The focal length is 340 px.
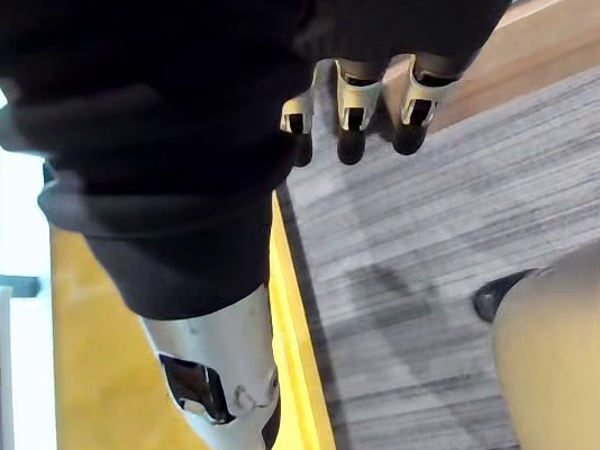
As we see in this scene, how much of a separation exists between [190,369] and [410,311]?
1.851ft

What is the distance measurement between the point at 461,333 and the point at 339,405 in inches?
9.60

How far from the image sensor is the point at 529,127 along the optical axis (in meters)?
0.565

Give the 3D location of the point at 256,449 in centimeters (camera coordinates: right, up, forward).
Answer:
(-1.2, -6.2, 9.1)

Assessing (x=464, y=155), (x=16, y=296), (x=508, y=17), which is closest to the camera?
(x=508, y=17)

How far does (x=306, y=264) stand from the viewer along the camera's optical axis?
676 millimetres

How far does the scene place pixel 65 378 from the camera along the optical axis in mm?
580

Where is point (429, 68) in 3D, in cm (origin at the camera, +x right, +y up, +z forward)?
(4.1, 4.9, 10.8)

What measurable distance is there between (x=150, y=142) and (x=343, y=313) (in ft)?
2.020

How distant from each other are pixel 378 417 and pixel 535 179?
0.468 m

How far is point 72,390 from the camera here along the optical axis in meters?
0.567

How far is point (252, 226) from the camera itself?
0.058 meters

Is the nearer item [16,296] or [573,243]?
[573,243]

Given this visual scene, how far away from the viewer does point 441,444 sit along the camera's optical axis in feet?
1.701

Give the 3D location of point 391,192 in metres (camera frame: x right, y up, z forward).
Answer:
(0.171, 0.060, 0.637)

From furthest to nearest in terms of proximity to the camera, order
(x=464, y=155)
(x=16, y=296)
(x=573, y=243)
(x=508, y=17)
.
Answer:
(x=16, y=296)
(x=464, y=155)
(x=573, y=243)
(x=508, y=17)

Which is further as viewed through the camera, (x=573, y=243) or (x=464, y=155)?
(x=464, y=155)

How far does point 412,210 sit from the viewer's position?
2.014 feet

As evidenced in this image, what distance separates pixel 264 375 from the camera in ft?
0.240

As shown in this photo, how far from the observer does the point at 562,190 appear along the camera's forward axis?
528 mm

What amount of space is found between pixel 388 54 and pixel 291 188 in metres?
0.658

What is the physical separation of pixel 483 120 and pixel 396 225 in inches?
9.17

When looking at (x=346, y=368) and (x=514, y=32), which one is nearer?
(x=514, y=32)
